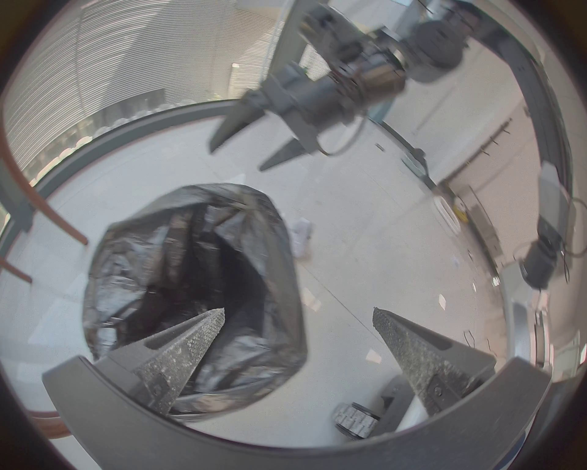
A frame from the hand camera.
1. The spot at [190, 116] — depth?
0.554 m
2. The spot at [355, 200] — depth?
0.697 m
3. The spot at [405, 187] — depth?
1.028 m
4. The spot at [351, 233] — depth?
0.593 m
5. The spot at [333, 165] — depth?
0.768 m
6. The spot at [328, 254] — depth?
0.518 m
